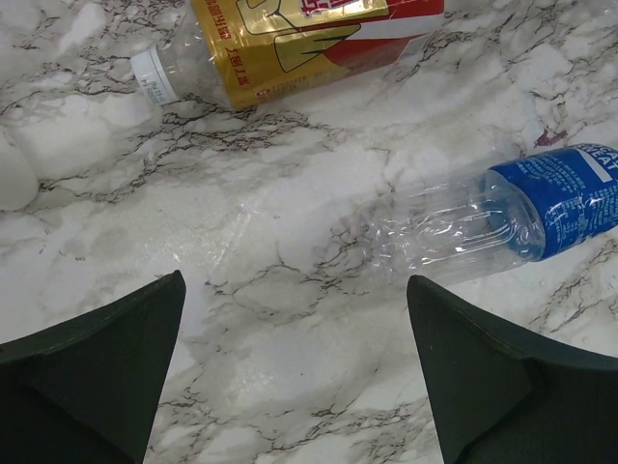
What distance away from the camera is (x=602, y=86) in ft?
0.937

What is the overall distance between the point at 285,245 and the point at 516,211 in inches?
5.96

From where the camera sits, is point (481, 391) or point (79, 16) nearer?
point (481, 391)

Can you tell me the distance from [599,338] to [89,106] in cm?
40.8

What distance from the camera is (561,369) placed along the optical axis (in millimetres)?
60

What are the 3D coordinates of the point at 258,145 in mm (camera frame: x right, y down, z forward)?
(-38, -64, 265)

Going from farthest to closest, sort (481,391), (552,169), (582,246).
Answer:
(582,246) > (552,169) > (481,391)

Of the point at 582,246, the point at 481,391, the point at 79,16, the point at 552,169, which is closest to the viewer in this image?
the point at 481,391

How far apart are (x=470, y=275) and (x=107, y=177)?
267 mm

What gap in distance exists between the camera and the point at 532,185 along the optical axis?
227 mm

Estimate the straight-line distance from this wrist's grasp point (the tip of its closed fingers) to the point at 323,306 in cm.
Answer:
12.4

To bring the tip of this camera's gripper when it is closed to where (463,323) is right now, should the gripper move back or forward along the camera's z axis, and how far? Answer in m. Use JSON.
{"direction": "back", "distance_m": 0.053}

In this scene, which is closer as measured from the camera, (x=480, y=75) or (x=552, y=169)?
(x=552, y=169)

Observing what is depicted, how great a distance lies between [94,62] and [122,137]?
0.055m

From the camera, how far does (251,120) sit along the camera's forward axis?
0.869ft

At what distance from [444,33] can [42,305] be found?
0.343 meters

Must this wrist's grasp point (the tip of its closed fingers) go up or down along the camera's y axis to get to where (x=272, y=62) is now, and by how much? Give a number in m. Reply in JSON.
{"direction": "up", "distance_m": 0.116}

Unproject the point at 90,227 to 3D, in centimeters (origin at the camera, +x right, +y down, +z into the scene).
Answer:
(-15.1, -0.6, 25.6)

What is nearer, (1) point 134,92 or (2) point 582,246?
(1) point 134,92

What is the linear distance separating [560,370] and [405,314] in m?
0.219

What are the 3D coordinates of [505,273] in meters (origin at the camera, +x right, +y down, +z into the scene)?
(0.144, 0.027, 0.280)

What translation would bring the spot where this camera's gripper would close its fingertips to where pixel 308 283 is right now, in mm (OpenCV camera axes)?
(4, 14, 119)

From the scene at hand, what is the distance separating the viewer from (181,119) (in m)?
0.261

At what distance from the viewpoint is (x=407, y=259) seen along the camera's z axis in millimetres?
274

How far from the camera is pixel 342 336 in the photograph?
270 mm

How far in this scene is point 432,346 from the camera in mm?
122

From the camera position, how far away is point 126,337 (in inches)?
4.06
